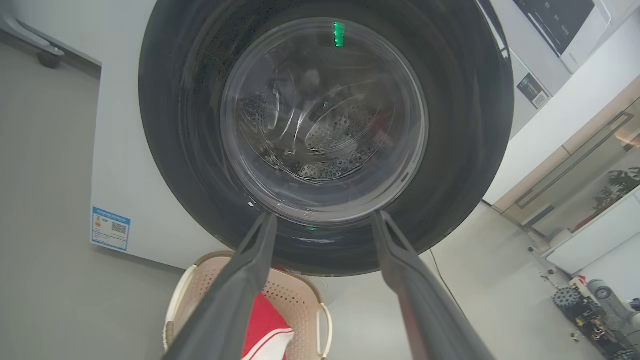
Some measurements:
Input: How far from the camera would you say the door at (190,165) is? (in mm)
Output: Roughly 365 millimeters
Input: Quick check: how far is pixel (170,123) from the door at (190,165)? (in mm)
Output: Roughly 67 millimeters
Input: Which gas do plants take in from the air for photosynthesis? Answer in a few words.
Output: Carbon dioxide
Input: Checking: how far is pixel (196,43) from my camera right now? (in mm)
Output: Roughly 276 millimeters
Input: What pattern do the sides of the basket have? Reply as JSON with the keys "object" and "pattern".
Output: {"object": "basket", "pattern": "small holes"}
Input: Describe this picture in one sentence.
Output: A two-fingered gripper points toward the round, dark-rimmed door of a white washing machine, with a light-coloured basket holding red and white cloth below it.
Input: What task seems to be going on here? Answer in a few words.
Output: Doing laundry with a washing machine
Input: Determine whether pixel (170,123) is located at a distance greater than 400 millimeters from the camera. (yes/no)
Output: No
